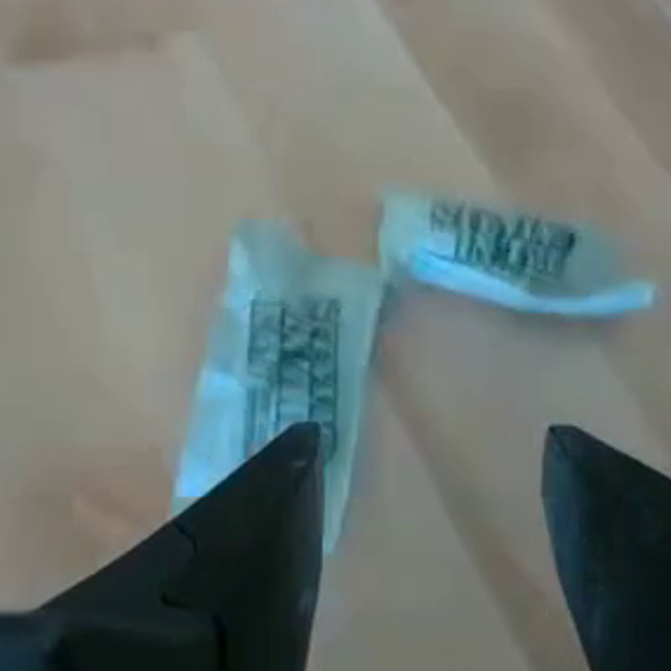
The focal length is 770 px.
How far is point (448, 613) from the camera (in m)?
0.133
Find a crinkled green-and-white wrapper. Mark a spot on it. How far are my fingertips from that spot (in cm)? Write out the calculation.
Where the fingertips would meet: at (437, 458), depth ≈ 11.0 cm
Crinkled green-and-white wrapper: at (283, 375), depth ≈ 14.0 cm
Ahead = object depth - fingertip depth = 14.0 - 11.0 = 3.0 cm
Right of the fingertips ≈ -2.5 cm
Down from the fingertips ≈ -1.0 cm
Distance = √(ahead² + right² + down²) = √(3.0² + (-2.5)² + (-1.0)²) = 4.0 cm
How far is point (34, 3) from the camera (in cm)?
17.4
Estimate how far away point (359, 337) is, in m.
0.150
